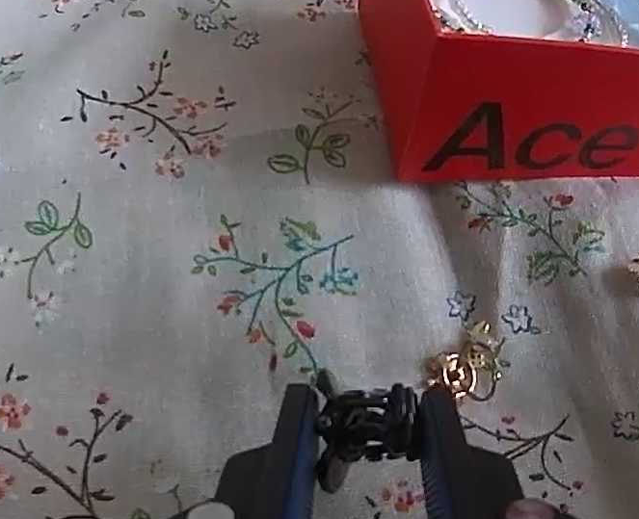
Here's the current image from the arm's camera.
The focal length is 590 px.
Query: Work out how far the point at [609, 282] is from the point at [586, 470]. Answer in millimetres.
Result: 58 millimeters
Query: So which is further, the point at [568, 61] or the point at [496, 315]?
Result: the point at [496, 315]
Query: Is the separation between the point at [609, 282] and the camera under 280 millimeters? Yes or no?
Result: yes
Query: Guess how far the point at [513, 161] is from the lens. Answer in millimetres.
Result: 175 millimeters
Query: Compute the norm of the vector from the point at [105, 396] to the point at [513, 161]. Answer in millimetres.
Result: 137 millimeters
